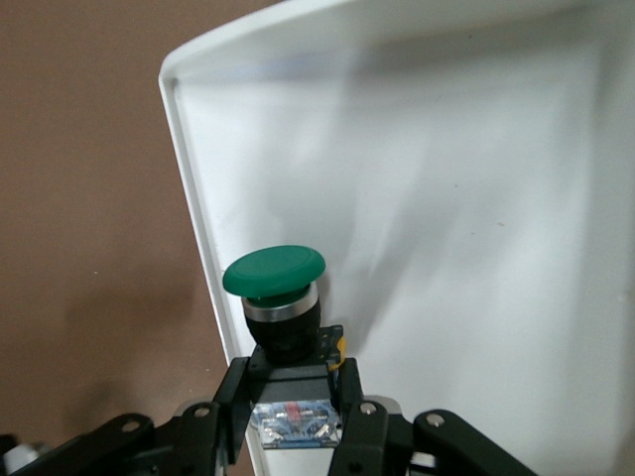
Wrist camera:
**Question:** Pick the nearer of pixel (x=492, y=386) and pixel (x=582, y=28).
**Answer:** Pixel (x=582, y=28).

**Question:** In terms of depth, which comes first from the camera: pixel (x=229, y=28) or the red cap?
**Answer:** This photo doesn't show any red cap.

**Question:** At which pixel can you see the green cap, and how far away, in m?
**Answer:** (x=274, y=272), 0.148 m

